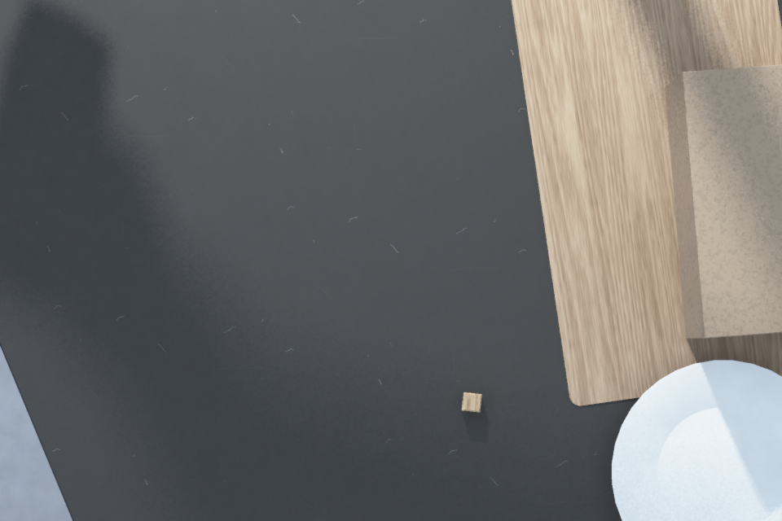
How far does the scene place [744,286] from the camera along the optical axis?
142.8 centimetres

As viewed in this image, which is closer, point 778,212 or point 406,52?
point 778,212

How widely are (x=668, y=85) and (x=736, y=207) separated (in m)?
0.155

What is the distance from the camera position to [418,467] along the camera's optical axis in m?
1.513

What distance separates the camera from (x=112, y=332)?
151.9 cm

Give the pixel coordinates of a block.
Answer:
[472,402]

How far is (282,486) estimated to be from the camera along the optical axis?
1512 mm

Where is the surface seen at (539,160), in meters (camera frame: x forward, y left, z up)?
(1.527, -0.148, 0.099)

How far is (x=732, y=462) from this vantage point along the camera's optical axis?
4.949 ft

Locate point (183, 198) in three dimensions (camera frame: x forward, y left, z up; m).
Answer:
(1.525, 0.206, 0.062)

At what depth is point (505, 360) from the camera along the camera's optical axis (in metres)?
1.518

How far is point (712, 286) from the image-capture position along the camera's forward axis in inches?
56.23

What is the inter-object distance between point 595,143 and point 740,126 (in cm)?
15.4

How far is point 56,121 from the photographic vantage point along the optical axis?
1529 mm

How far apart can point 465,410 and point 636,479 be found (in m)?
0.181

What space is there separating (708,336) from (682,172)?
0.164 metres

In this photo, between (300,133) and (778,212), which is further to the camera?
(300,133)

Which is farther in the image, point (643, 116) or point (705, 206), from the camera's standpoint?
point (643, 116)
